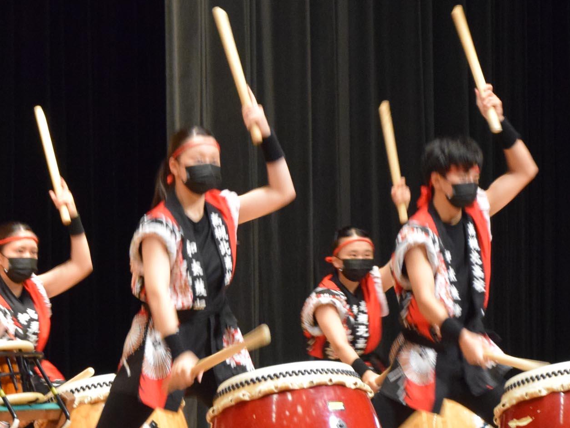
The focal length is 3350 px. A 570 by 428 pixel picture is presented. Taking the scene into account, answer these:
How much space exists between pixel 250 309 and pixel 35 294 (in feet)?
4.25

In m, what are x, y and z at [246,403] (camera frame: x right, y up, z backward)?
(-0.09, -0.46, -8.07)

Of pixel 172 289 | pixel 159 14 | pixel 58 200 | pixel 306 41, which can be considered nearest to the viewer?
pixel 172 289

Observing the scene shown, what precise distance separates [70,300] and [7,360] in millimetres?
9731

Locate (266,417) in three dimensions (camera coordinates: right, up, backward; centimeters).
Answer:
(-4, -49, -800)

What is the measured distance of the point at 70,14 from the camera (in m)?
17.1

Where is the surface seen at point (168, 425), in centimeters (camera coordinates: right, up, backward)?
(-37, -68, -1073)

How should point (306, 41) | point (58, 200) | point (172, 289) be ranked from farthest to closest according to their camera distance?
point (306, 41) > point (58, 200) > point (172, 289)

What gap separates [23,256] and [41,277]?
38 centimetres

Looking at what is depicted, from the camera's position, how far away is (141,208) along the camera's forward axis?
55.6 ft

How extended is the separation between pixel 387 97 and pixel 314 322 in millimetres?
2467

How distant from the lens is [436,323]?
381 inches

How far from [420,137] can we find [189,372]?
684 cm

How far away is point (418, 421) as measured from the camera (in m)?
10.8

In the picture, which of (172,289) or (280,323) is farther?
(280,323)

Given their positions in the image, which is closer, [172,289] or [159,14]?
[172,289]

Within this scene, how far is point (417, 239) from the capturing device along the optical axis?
984 cm

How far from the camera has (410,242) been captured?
987cm

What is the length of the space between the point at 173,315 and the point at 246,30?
5226 mm

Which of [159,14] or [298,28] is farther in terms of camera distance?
[159,14]

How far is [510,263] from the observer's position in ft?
51.4

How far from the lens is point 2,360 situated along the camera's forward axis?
7187 millimetres

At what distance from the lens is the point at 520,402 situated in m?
9.08
